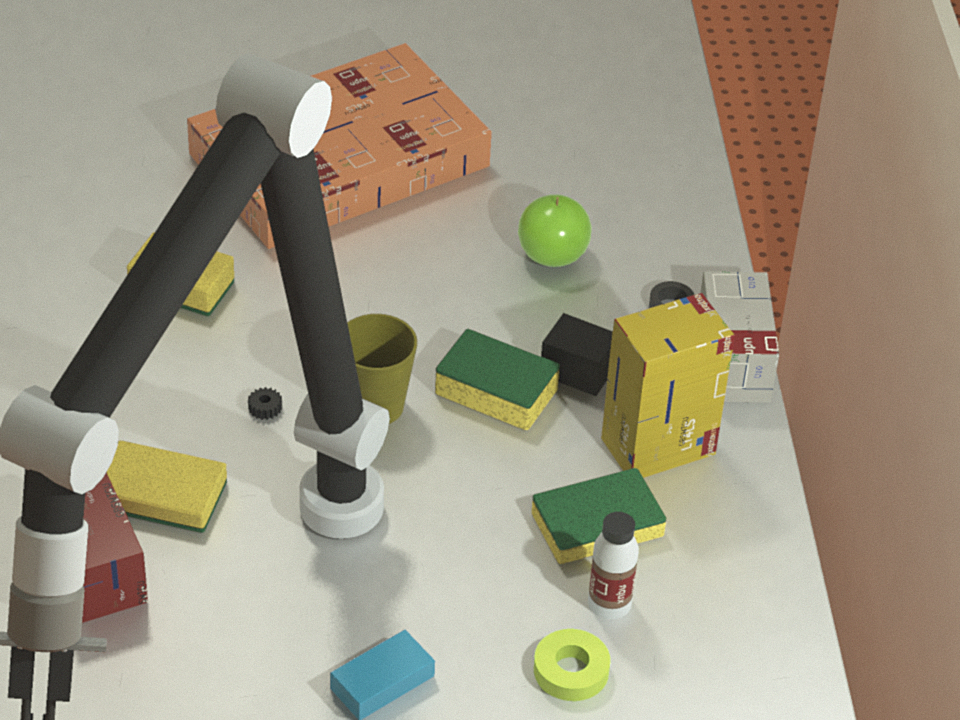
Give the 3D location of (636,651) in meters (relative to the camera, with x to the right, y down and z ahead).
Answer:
(0.148, 0.275, 2.254)

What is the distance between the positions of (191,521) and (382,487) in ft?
0.62

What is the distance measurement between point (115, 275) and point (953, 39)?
948 mm

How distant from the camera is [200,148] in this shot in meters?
2.71

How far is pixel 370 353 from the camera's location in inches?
96.86

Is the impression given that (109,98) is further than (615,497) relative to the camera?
Yes

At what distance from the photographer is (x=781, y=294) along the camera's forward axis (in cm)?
366.6

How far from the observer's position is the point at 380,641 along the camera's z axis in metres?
2.25

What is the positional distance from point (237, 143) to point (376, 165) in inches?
31.61

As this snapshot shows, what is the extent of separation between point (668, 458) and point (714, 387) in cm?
9.5

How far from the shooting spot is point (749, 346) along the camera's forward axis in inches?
96.56

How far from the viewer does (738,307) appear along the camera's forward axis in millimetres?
2494

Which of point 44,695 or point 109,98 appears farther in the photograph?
point 109,98

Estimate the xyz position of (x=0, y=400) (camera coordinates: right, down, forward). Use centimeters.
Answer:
(-49.3, 4.2, 245.5)

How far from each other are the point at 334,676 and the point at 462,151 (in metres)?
0.75

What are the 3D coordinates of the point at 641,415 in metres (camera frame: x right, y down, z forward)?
(0.158, 0.054, 2.342)

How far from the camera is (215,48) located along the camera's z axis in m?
2.89

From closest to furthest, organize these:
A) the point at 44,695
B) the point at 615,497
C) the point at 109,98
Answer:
the point at 44,695 < the point at 615,497 < the point at 109,98

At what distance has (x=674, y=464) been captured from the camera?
2420 millimetres

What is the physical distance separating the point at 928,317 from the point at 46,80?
106.8cm

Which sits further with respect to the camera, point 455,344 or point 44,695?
point 455,344

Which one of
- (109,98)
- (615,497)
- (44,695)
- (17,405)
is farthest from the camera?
(109,98)

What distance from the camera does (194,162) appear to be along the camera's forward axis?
2737 millimetres
